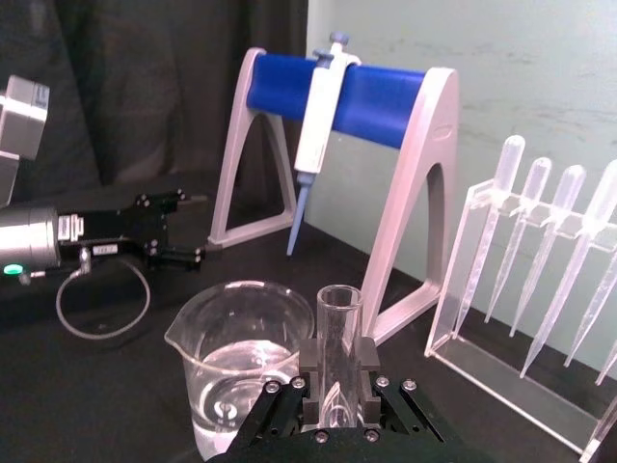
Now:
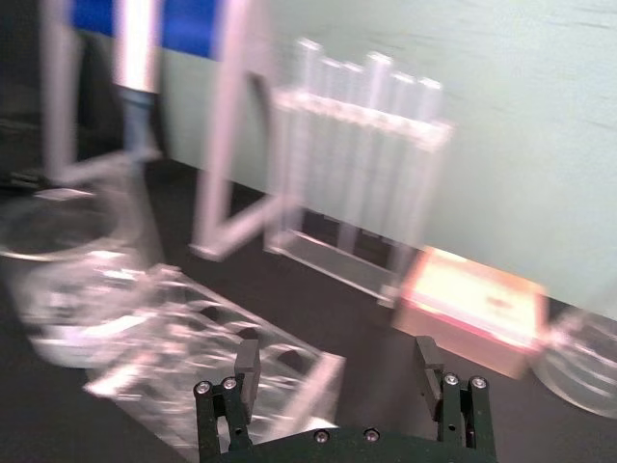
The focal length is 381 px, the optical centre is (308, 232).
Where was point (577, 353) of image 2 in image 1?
out of view
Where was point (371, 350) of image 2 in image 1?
out of view
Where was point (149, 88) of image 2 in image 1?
[317, 170]
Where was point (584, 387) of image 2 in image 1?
out of view
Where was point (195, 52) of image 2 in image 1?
[371, 139]
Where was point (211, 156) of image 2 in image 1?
[377, 247]
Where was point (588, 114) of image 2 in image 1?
out of view
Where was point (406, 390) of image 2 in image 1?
out of view
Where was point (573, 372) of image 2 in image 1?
out of view
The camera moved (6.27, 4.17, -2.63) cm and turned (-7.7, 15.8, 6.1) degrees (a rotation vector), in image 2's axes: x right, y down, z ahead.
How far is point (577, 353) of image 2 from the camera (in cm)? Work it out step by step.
Same point in image 1: out of view, so can't triangulate
Depth by eye ≈ 31.9 cm
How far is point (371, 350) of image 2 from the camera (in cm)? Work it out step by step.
Same point in image 1: out of view, so can't triangulate
Depth by eye ≈ 35.9 cm
